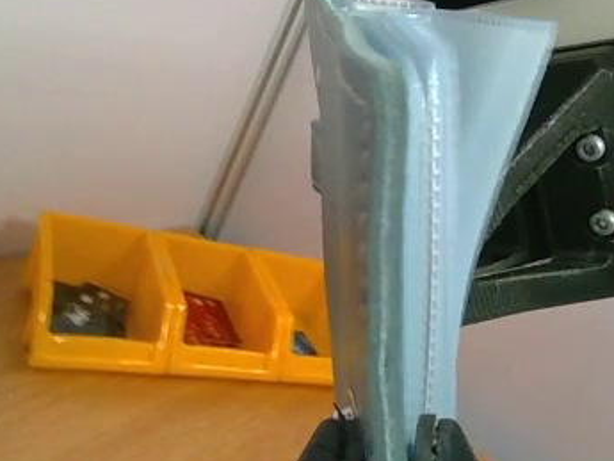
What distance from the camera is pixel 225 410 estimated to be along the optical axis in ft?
2.321

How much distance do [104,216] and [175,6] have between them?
0.889 feet

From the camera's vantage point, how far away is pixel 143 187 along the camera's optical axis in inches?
35.61

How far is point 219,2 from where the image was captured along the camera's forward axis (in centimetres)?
81.8

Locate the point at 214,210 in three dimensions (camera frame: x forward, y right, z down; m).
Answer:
(1.032, -0.132, -0.029)

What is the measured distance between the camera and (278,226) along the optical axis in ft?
3.261

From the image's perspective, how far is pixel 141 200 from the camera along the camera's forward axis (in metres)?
0.915

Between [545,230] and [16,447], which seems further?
[16,447]

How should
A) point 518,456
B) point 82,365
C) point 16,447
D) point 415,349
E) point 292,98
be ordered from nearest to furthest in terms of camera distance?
point 415,349, point 16,447, point 82,365, point 518,456, point 292,98

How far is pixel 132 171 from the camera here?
872mm

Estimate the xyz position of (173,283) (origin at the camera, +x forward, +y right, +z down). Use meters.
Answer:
(0.722, -0.132, 0.053)

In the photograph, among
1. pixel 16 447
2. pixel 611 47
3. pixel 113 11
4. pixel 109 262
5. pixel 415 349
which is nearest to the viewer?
pixel 415 349

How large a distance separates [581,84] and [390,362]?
11.6 cm

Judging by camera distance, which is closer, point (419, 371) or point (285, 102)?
point (419, 371)

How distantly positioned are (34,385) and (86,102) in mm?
293

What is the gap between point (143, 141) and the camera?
855mm

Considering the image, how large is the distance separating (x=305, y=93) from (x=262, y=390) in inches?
15.91

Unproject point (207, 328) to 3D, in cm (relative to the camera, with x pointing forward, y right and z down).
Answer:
(79.5, -10.9, 10.8)

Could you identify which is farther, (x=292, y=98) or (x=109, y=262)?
(x=292, y=98)

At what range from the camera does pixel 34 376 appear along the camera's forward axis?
0.650m

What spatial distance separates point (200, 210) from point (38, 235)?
337 millimetres

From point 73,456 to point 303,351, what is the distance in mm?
312

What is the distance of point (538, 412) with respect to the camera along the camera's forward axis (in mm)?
817
